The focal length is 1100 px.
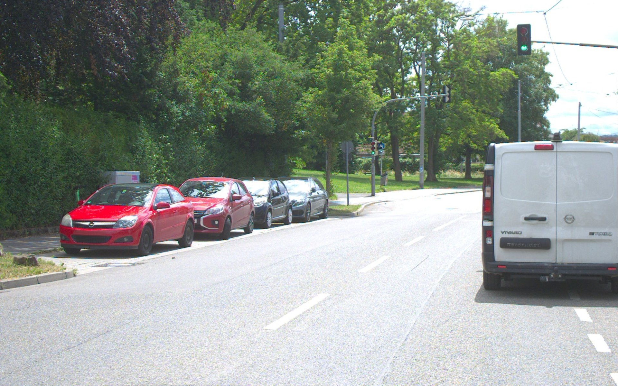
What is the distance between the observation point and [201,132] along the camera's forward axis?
37691mm

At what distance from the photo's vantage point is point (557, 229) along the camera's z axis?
523 inches

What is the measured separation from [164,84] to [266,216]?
7.08 meters

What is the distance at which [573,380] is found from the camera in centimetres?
851

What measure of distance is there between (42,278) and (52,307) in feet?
10.3

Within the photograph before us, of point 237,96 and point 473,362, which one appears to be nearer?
point 473,362

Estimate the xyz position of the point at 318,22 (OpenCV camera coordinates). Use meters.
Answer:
(0.53, -7.88, 52.62)

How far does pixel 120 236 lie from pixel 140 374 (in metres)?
12.9

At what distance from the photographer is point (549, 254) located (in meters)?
13.3

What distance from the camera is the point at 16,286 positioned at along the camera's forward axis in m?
15.8

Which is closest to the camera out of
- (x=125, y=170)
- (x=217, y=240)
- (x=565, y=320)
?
(x=565, y=320)

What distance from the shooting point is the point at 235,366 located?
8.62 metres

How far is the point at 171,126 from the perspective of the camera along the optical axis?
3556 cm

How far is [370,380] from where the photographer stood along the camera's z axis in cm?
826

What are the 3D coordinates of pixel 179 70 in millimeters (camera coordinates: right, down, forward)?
(-4225, -3900, 36484)

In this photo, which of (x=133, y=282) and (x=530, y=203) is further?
(x=133, y=282)

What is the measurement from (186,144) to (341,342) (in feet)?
87.3

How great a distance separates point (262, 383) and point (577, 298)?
6.77 m

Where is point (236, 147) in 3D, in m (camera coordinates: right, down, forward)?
(-2.65, -1.53, 41.32)

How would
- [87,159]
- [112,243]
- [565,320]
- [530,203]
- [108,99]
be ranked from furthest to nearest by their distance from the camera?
[108,99], [87,159], [112,243], [530,203], [565,320]

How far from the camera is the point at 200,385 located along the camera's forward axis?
310 inches

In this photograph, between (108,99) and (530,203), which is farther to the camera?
(108,99)

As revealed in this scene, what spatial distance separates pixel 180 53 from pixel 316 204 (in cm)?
794
